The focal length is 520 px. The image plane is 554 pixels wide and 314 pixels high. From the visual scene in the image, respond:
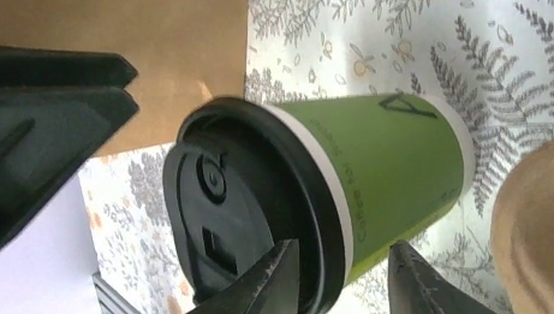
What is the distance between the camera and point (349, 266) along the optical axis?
0.170 m

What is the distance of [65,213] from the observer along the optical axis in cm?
80.7

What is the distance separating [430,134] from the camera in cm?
21.2

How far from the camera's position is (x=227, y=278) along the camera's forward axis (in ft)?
0.626

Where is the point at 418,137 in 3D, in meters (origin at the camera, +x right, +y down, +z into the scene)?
(0.058, -0.008, 0.205)

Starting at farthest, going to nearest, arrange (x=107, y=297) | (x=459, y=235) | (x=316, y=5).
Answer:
(x=107, y=297) → (x=316, y=5) → (x=459, y=235)

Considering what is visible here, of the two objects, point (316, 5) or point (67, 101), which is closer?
point (67, 101)

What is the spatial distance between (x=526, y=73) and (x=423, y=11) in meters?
0.060

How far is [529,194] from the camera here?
0.487ft

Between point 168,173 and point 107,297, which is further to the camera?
point 107,297

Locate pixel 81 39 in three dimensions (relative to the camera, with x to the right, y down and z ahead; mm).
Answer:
(-97, -59, 278)

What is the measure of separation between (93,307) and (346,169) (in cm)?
79.7

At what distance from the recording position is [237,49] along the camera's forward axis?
357 mm

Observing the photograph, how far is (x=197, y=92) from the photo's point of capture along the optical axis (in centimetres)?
34.7

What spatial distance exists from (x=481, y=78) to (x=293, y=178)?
0.111m

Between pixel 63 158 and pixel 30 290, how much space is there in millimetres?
681

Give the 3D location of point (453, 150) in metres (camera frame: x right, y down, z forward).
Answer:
(0.077, -0.003, 0.218)

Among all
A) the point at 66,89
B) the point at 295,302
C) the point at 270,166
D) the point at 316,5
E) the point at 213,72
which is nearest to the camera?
the point at 295,302

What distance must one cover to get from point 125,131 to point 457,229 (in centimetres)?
20.5

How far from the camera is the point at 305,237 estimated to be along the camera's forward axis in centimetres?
16.4

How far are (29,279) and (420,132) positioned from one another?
2.433 feet

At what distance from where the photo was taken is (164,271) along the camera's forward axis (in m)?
0.600

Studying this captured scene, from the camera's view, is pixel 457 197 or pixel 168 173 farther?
pixel 457 197
